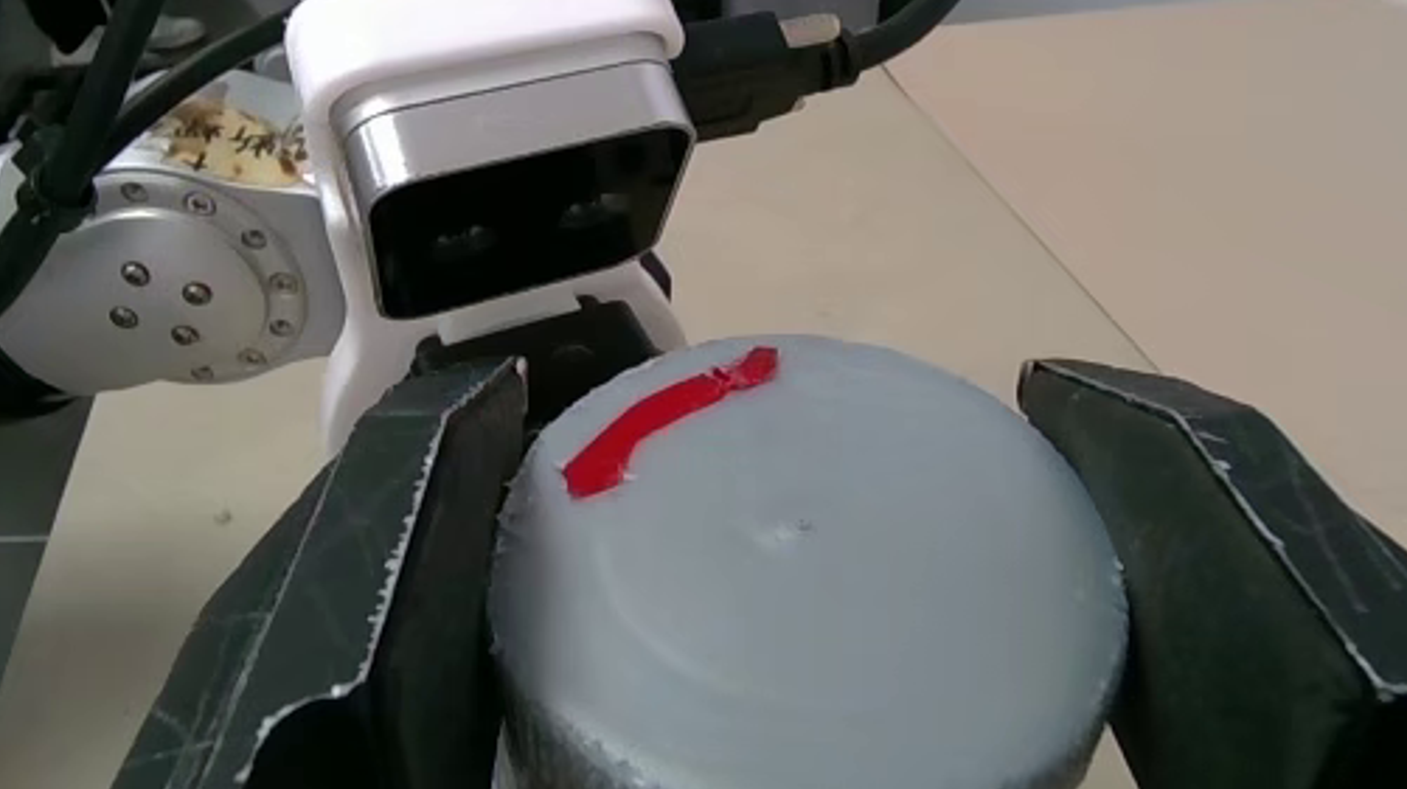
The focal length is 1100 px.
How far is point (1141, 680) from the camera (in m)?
0.078
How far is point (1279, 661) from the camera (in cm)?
6.3
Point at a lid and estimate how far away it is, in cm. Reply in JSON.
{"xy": [810, 593], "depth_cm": 7.6}
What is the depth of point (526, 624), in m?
0.076
